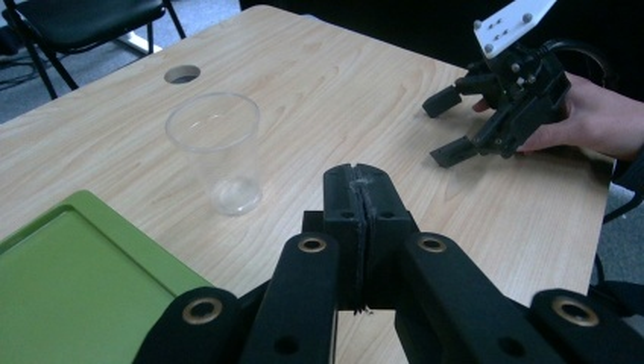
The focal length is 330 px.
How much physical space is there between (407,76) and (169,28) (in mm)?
1869

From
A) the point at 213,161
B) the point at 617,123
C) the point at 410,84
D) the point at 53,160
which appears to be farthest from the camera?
the point at 410,84

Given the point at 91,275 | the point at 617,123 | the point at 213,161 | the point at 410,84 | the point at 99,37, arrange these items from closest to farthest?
the point at 91,275
the point at 213,161
the point at 617,123
the point at 410,84
the point at 99,37

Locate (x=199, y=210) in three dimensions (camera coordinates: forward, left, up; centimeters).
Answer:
(31.2, 11.6, -2.6)

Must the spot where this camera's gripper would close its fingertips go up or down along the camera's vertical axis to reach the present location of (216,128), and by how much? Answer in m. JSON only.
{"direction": "up", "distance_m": 0.055}

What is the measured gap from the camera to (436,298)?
5.8cm

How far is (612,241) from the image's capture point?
1027mm

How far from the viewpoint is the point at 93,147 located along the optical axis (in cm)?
36.9

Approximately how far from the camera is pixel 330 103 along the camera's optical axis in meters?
0.418

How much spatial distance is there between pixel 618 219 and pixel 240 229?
4.280 ft

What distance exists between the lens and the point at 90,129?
0.390 meters

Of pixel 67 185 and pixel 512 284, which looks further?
pixel 67 185

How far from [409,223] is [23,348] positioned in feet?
0.463

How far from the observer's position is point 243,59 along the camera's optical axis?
491 mm

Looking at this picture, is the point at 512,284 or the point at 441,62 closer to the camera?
the point at 512,284

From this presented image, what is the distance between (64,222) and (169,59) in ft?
1.350

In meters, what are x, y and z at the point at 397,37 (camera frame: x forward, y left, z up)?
(1.307, -0.298, 0.579)

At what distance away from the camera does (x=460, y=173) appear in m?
0.340

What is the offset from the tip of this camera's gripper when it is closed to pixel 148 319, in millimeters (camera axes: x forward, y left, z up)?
(9, 75, -44)

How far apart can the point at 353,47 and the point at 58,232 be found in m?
0.463

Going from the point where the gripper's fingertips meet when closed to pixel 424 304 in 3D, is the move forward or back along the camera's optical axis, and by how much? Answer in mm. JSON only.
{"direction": "back", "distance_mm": 50}

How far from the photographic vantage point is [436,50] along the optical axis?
1.221 m

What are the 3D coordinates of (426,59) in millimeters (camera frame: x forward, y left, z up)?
(489, -155, 183)

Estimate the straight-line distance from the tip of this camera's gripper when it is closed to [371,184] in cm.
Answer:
1.3

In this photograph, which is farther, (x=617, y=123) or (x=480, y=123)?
(x=480, y=123)

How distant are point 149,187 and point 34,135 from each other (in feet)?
0.594

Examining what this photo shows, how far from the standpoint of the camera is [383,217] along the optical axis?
0.270 ft
